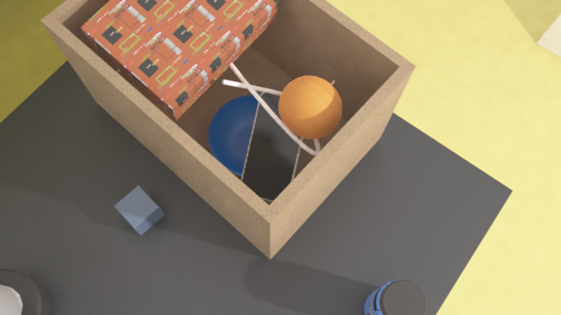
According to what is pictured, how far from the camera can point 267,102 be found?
72.9 centimetres

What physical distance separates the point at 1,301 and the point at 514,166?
1650mm

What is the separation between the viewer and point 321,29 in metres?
0.68

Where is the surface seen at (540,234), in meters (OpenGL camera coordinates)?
(0.864, -0.257, -1.709)

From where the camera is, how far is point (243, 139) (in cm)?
80.9

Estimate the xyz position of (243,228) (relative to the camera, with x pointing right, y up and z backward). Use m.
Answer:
(-0.051, -0.098, -0.708)

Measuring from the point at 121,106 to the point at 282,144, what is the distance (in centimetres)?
22.4

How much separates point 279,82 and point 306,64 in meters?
0.08

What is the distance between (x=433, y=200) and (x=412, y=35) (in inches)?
52.80

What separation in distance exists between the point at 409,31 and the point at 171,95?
1565 millimetres

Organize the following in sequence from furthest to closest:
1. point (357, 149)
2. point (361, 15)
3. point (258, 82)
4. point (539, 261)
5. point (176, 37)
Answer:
point (361, 15) → point (539, 261) → point (258, 82) → point (357, 149) → point (176, 37)

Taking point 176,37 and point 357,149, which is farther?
point 357,149

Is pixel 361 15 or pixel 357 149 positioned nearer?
pixel 357 149

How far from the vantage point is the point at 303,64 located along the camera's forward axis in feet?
2.58

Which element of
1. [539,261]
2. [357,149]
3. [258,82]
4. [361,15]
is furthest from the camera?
[361,15]

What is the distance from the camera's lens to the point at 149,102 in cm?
59.2

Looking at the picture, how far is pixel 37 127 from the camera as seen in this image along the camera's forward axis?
0.82 m

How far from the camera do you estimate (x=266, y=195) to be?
2.417 feet

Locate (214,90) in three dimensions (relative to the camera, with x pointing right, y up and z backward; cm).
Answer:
(-10.8, 10.9, -84.3)

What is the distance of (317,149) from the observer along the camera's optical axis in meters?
0.67

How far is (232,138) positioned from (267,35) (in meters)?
0.17

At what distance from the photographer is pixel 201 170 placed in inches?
23.74
